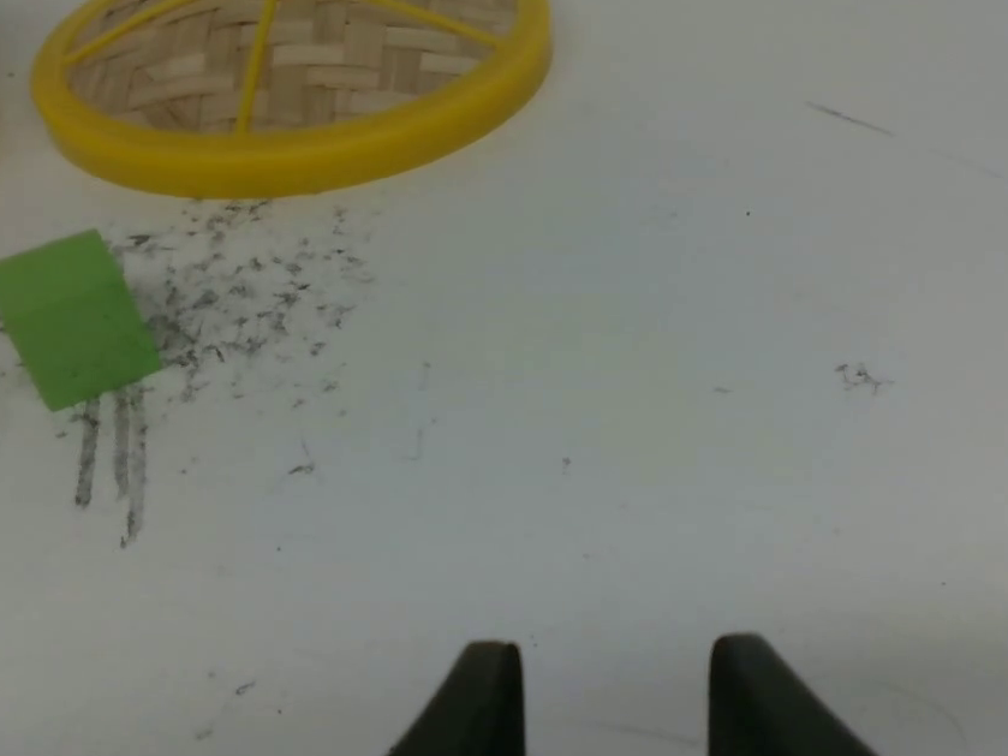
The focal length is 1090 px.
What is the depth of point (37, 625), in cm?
26.8
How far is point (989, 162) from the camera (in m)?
0.386
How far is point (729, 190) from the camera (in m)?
0.385
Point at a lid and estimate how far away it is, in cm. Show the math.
Location: (292, 94)
Endpoints: (30, 92), (535, 92)
Span in pixels = 535 − 30 = 505 px
Physical span ≈ 20.3 cm
Distance = focal length × physical span / span in pixels = 1090 × 20.3 / 505 = 43.8 cm
